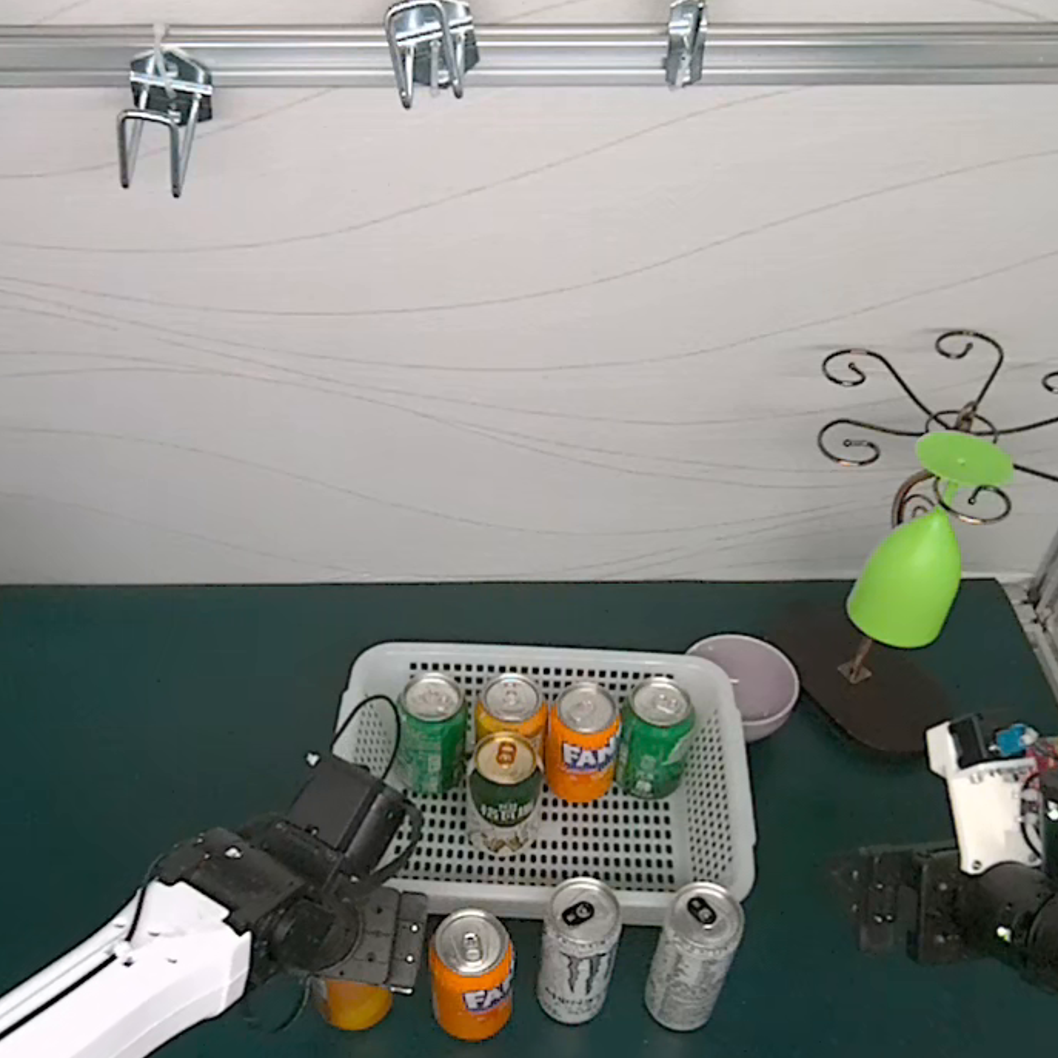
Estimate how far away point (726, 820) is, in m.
0.956
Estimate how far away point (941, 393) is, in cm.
96.2
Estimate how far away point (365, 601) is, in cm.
124.6
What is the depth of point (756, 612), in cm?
126.8
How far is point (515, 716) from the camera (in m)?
0.999
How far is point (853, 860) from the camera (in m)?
0.684
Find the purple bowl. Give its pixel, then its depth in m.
(766, 678), 1.121 m
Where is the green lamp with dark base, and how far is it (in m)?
(872, 678), 1.154 m
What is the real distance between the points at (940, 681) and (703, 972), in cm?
49.5
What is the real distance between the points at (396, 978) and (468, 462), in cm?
57.8
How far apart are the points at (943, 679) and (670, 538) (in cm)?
32.1
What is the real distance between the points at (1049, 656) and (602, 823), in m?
0.568
